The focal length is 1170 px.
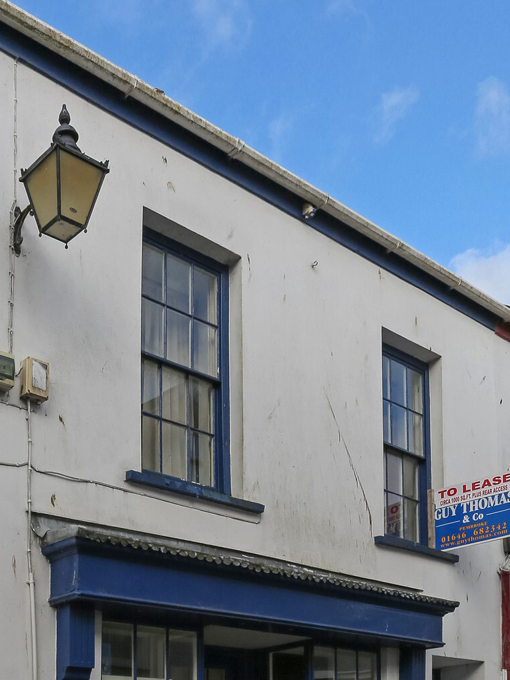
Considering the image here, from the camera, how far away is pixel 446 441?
12502mm

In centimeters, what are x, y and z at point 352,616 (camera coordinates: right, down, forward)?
(84, 237, 995)

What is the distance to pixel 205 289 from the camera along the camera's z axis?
33.0 ft

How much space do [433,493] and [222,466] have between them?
3.31 metres

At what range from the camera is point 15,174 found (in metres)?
8.13

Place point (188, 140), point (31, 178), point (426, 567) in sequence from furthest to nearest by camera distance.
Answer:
1. point (426, 567)
2. point (188, 140)
3. point (31, 178)

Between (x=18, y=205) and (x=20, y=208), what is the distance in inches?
1.1

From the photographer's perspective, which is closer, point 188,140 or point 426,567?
point 188,140

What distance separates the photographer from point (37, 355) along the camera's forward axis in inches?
314

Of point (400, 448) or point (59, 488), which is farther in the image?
point (400, 448)

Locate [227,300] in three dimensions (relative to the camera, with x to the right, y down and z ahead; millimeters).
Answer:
(-235, -334, 10115)

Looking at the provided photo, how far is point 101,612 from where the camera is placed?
7.89 m

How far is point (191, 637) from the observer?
28.8ft

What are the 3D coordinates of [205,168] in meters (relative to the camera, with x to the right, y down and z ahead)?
(-0.42, -1.42, 9.95)

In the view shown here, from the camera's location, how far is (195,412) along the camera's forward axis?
957 cm

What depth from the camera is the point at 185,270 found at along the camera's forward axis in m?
9.85

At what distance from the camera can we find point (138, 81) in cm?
925

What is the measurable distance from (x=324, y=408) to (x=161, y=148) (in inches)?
111

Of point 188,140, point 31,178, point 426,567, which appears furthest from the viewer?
point 426,567

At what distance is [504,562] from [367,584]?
11.0 feet

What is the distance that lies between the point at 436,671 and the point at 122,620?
5545 mm

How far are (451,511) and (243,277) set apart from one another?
349 centimetres
